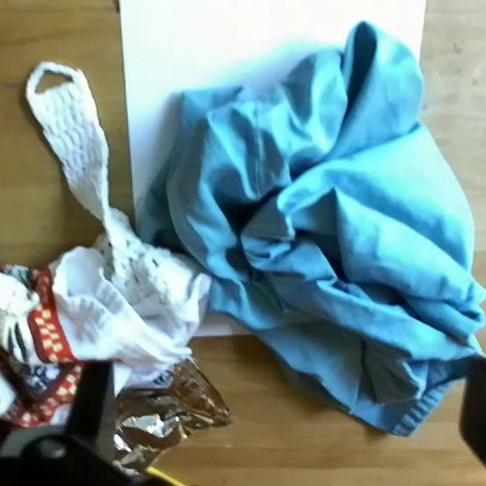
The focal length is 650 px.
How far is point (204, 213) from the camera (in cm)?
46.1
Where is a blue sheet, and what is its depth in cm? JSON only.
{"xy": [306, 199], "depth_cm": 44.0}
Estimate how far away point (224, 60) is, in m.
0.488
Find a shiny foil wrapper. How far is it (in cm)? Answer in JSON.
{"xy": [164, 410], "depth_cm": 61.5}
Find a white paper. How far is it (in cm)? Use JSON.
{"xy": [208, 36], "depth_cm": 48.1}
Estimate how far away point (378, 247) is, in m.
0.450
